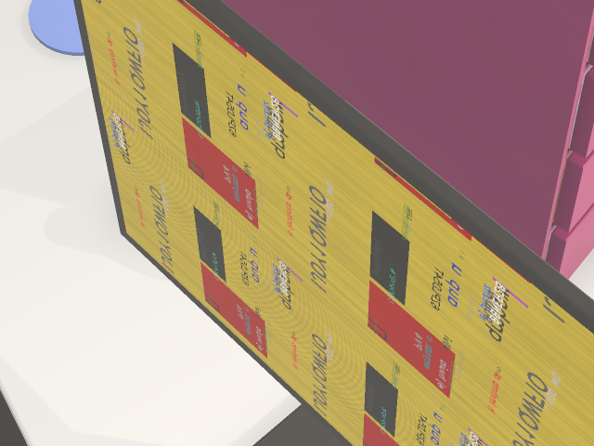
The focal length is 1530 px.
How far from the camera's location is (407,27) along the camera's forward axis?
0.963 metres

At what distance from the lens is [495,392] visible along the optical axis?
732 mm

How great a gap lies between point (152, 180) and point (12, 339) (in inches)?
9.00

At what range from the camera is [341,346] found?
849mm

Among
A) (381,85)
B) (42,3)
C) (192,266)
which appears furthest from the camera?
(42,3)

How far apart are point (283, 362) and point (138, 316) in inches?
7.48

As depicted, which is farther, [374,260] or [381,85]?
[381,85]

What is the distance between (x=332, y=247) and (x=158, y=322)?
1.125 ft

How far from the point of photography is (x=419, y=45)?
96.8 centimetres

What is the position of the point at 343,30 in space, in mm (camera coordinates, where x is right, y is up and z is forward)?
(31, 128, 1011)

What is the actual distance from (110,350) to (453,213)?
1.567ft

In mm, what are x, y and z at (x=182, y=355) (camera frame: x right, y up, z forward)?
(-81, -93, 1077)

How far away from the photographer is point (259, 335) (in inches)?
37.13

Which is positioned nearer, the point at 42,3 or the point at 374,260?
the point at 374,260

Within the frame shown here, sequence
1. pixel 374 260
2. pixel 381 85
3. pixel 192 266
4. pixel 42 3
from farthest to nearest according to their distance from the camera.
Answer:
1. pixel 42 3
2. pixel 381 85
3. pixel 192 266
4. pixel 374 260

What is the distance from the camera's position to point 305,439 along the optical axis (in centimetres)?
102.7

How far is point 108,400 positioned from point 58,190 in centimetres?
18.7

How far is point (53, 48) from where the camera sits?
1237 mm

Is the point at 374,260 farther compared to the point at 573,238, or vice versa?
the point at 573,238

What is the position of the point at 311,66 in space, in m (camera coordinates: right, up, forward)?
(0.010, 0.109, 1.068)

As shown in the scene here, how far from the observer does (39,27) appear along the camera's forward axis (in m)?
1.248

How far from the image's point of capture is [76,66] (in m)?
1.229

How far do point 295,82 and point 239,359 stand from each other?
1.352ft
